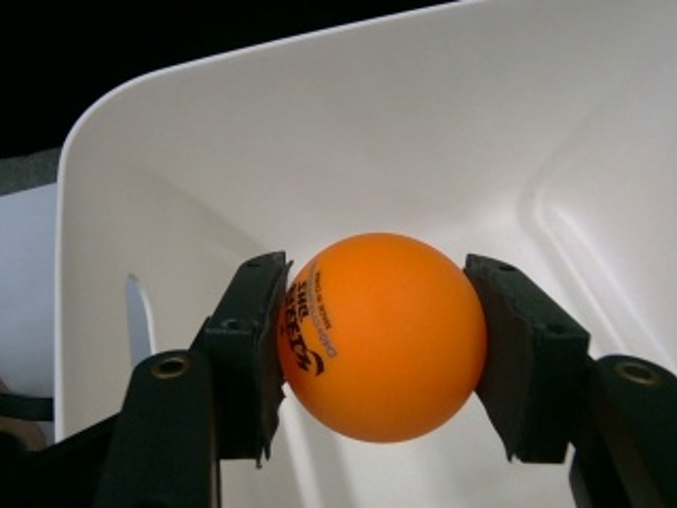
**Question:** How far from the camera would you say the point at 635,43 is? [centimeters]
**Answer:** 20.8

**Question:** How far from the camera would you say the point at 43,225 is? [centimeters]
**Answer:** 29.9

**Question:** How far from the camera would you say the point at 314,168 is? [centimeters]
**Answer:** 22.2

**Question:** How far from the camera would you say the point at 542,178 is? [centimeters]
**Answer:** 28.0

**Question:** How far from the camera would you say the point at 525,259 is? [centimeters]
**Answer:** 28.3

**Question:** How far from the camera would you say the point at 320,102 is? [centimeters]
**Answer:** 19.0

